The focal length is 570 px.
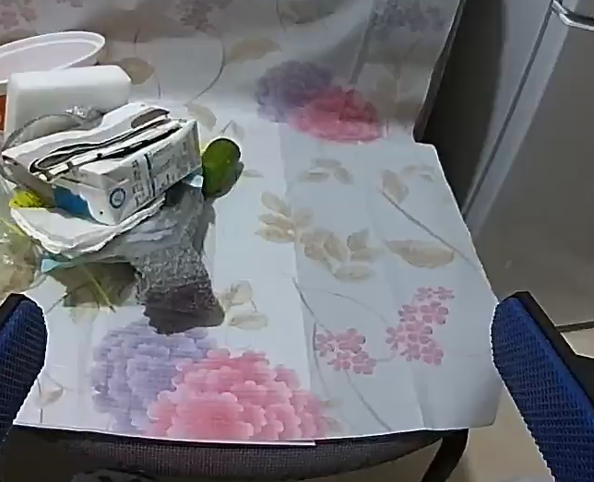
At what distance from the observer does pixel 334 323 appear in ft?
1.35

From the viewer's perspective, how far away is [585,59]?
1.840 ft

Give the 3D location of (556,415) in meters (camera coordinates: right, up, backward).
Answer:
(0.044, -0.031, -0.087)

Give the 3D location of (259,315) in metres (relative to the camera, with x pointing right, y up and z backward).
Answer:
(-0.026, -0.054, -0.409)

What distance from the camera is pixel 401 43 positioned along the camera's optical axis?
557 millimetres

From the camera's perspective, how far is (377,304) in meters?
0.43

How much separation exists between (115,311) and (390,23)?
0.38 metres

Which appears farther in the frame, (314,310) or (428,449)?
(428,449)

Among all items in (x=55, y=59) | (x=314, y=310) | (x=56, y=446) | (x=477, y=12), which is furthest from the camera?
(x=477, y=12)

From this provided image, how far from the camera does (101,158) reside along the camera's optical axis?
37.9 cm

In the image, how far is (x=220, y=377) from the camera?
1.212ft

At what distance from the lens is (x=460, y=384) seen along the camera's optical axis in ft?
1.26

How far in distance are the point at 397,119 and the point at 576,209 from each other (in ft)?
1.10

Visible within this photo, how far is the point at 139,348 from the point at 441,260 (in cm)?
25.0

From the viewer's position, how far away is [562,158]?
0.68 meters

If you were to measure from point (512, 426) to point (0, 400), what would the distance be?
94.5 centimetres

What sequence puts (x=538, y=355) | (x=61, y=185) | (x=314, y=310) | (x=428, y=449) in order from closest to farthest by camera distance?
(x=538, y=355), (x=61, y=185), (x=314, y=310), (x=428, y=449)

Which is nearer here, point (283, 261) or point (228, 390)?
point (228, 390)

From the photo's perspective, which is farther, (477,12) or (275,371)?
(477,12)

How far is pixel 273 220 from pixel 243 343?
129mm

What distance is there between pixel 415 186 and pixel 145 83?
303mm

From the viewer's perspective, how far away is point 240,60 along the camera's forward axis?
1.873ft

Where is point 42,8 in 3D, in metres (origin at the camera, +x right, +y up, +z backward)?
(-0.261, 0.231, -0.504)
